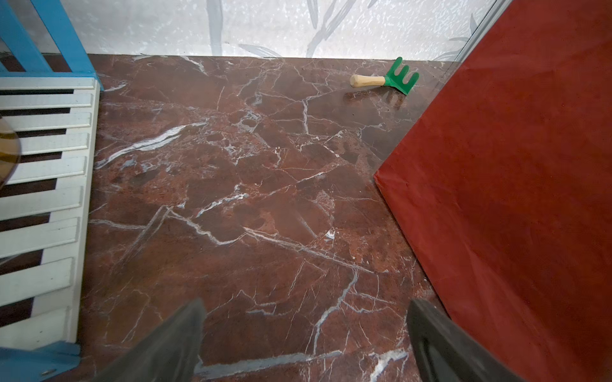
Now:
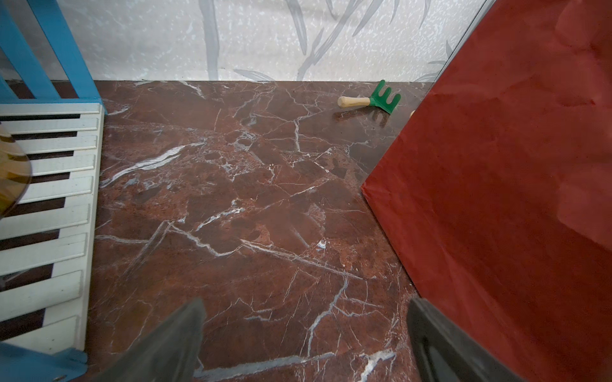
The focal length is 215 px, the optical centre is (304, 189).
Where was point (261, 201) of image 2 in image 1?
[266, 186]
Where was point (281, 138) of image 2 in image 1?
[288, 120]
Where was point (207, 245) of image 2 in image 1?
[208, 233]
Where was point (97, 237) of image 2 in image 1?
[91, 221]
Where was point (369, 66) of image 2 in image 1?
[385, 42]
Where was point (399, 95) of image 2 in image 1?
[417, 75]
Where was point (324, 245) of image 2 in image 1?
[333, 236]
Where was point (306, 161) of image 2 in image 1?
[315, 144]
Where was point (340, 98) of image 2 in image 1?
[353, 77]
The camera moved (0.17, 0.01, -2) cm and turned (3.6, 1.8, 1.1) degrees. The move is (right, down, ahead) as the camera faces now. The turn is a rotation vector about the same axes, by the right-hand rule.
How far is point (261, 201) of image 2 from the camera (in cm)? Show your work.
Same point in image 1: (266, 186)
Lens distortion: small
With the camera's turn undone = (266, 186) rotated by (-3.6, -1.8, -1.1) degrees = (259, 200)
Disparity in x = 259 - 261 = -2 px, too small to triangulate
Depth ~ 26.9 cm
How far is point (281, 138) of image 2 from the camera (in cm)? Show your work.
Same point in image 1: (288, 120)
Lens distortion: small
With the camera's turn undone = (288, 120) rotated by (-3.6, -1.8, -1.1) degrees = (280, 135)
Disparity in y = 135 - 138 = -3 px, too small to triangulate
Depth ~ 35.4 cm
